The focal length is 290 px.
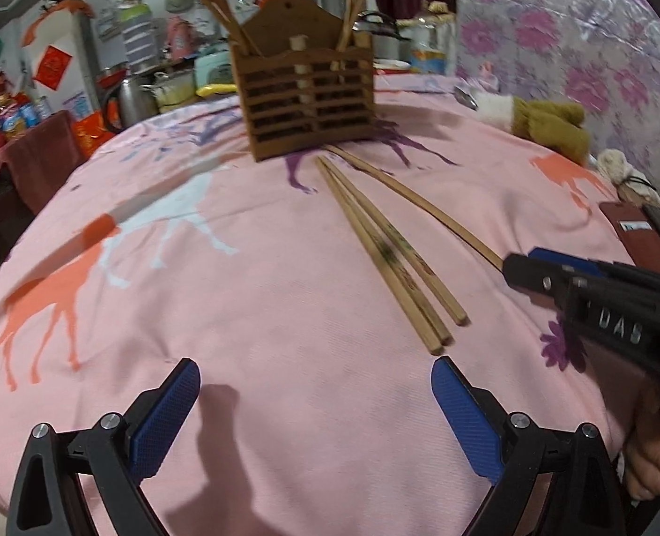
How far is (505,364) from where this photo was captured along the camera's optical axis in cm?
11.3

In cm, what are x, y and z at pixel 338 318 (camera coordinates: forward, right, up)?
(14.2, 0.4, -2.5)

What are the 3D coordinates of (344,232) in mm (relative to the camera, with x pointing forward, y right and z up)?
(191, 9, 24)

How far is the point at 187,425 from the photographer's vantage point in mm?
100

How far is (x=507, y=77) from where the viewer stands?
49.8cm

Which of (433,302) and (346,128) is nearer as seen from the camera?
(433,302)

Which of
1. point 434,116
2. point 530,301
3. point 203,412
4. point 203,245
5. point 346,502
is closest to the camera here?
point 346,502

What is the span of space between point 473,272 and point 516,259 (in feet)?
0.09

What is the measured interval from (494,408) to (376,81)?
0.74 m

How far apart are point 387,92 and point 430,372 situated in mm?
589

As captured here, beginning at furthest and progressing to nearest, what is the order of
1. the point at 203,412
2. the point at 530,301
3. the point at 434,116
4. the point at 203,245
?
the point at 434,116
the point at 203,245
the point at 530,301
the point at 203,412

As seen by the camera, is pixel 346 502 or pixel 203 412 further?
pixel 203 412

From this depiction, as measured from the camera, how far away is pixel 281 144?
28.0 centimetres

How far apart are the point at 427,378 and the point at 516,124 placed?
400 mm

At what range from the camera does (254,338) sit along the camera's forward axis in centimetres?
13.4

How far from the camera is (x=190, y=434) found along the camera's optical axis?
3.80 inches

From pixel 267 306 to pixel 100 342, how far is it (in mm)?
111

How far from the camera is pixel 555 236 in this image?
0.586 feet

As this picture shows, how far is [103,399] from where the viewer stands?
0.10 meters

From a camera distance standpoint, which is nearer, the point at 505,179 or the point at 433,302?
the point at 433,302

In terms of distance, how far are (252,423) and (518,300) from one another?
15.0 centimetres

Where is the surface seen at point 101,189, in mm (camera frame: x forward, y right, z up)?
(302, -320, 117)

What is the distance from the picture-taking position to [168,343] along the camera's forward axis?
0.430ft
